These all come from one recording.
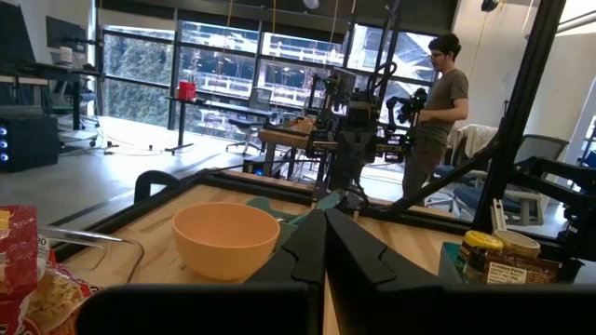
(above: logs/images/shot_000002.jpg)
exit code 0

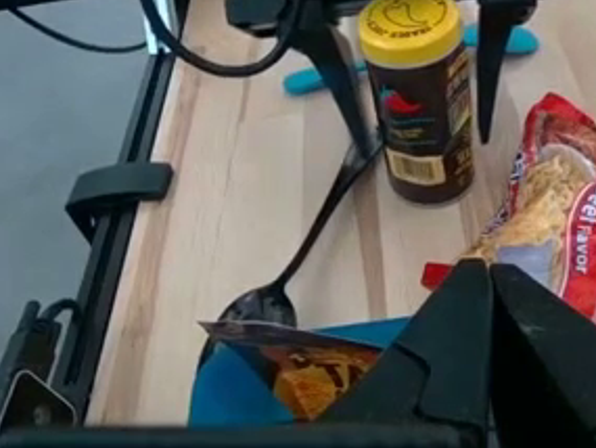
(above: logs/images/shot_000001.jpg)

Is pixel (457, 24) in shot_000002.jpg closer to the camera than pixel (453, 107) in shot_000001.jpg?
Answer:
no
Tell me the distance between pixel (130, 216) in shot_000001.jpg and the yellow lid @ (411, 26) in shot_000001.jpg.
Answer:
around 21cm
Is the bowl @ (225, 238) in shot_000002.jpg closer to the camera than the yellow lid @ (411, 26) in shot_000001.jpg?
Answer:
no
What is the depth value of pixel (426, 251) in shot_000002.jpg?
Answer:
around 62cm
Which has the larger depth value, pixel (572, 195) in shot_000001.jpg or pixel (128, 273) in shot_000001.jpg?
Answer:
pixel (128, 273) in shot_000001.jpg
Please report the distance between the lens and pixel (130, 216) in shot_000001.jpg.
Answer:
around 42cm
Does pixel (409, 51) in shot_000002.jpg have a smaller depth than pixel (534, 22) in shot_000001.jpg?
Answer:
no
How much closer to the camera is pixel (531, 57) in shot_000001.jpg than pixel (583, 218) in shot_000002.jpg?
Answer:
28cm
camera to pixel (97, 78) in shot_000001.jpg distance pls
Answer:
around 209cm
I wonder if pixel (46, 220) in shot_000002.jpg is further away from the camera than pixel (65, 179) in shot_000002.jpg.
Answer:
no
